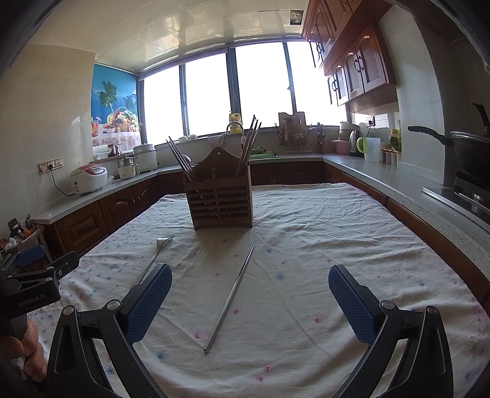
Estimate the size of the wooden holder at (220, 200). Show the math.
True span ≈ 19.1 cm
Opposite edges: (214, 148), (220, 227)
Span in the image = √((220 - 214)² + (227 - 148)²) = 79 px
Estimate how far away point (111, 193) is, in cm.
103.0
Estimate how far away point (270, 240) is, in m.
0.360
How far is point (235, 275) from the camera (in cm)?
27.1
